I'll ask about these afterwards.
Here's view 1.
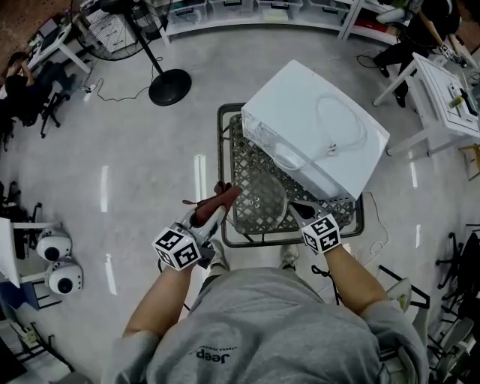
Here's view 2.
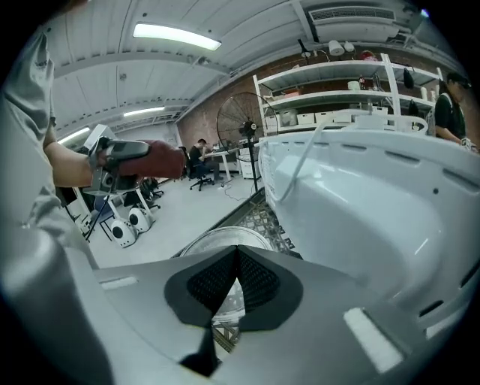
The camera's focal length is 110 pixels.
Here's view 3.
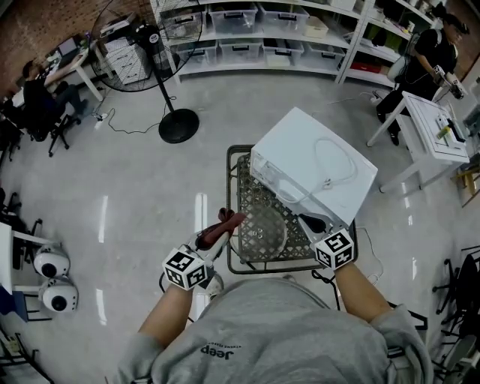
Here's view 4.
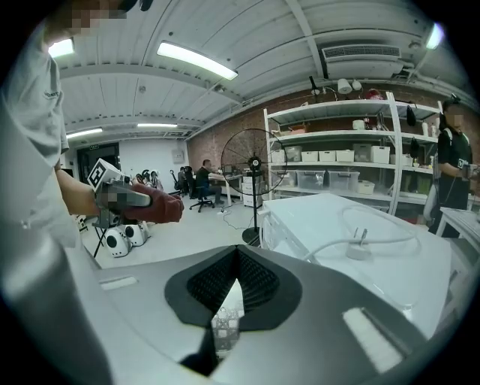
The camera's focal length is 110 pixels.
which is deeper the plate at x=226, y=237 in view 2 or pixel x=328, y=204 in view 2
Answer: That would be the plate at x=226, y=237 in view 2.
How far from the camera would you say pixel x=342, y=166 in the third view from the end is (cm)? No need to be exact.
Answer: The camera is 9 cm from pixel x=342, y=166 in the third view from the end.
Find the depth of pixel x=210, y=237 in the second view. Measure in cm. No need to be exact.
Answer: Approximately 32 cm.
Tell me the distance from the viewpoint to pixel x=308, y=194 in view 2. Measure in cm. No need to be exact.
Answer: I'd estimate 12 cm.
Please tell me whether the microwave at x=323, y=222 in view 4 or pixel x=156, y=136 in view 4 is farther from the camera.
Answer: Farther: pixel x=156, y=136 in view 4
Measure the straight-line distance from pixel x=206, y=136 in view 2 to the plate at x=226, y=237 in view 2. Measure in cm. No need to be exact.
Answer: It's about 401 cm.
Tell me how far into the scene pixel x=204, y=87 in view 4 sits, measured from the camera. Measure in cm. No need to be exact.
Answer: About 179 cm from the camera.
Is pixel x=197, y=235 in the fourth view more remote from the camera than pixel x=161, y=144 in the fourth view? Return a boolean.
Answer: False
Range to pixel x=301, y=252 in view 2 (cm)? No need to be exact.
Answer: 17 cm from the camera.
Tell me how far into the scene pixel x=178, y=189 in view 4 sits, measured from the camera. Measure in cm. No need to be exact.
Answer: Looks like 453 cm.
